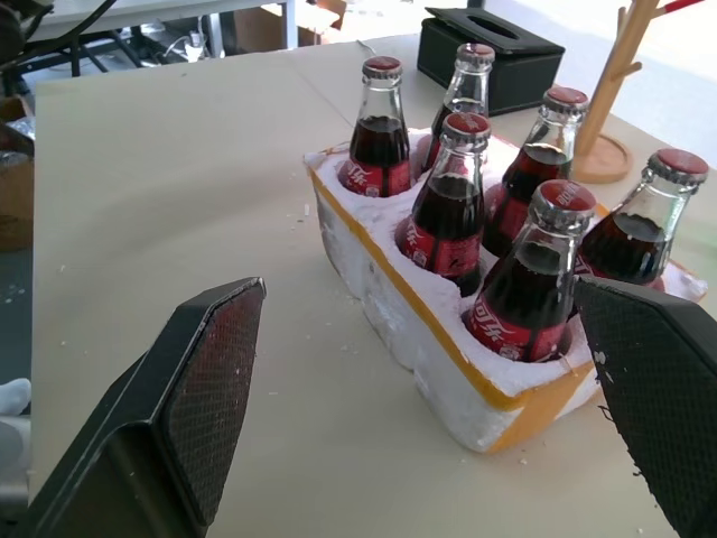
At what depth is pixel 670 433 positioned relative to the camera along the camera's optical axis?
6.8 cm

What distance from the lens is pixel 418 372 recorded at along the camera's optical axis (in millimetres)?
305

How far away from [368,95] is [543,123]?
0.120m

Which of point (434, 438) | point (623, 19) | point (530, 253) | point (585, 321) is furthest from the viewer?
point (623, 19)

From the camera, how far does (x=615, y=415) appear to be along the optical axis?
0.274 ft

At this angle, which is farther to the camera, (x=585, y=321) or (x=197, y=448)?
(x=585, y=321)

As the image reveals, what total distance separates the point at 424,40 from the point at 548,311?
25.89 inches

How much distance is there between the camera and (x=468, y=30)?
0.667 m

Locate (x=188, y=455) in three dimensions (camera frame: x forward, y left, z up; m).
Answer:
(0.062, 0.024, -0.027)

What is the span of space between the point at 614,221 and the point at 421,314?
0.402ft

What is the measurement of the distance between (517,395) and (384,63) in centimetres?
22.9

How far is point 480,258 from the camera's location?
316 millimetres

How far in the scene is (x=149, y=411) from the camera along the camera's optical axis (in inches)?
2.24

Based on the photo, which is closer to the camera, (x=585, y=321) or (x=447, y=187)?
(x=585, y=321)

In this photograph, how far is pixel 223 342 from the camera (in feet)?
0.251

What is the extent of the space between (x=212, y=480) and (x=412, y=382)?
0.916 ft

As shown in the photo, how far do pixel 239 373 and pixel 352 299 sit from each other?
310 millimetres

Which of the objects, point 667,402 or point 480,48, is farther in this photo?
point 480,48

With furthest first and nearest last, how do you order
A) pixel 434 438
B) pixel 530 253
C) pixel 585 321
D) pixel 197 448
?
pixel 434 438, pixel 530 253, pixel 585 321, pixel 197 448

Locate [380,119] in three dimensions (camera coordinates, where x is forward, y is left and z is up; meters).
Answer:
(0.312, -0.018, 0.105)

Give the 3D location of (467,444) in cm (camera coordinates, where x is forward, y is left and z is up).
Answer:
(28.8, -7.4, -11.7)

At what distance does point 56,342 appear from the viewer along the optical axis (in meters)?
0.358

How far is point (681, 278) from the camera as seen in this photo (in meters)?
0.288
